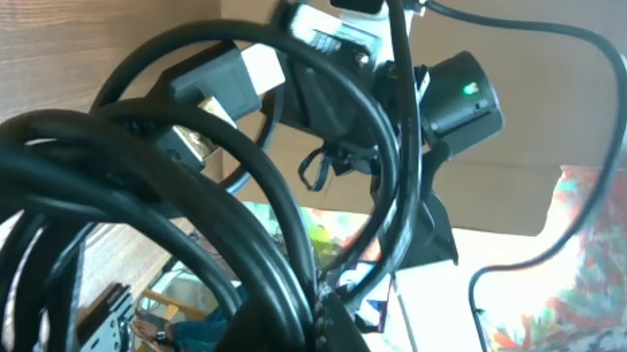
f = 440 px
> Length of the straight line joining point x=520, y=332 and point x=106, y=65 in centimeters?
308.2 centimeters.
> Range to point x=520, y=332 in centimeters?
289.1 centimeters.
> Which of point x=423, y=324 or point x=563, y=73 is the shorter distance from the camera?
Point x=423, y=324.
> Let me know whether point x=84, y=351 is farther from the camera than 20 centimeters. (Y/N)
Y.
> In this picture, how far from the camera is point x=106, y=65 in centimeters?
49.2 centimeters.
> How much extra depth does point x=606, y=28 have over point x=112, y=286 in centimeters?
14.5 centimeters.
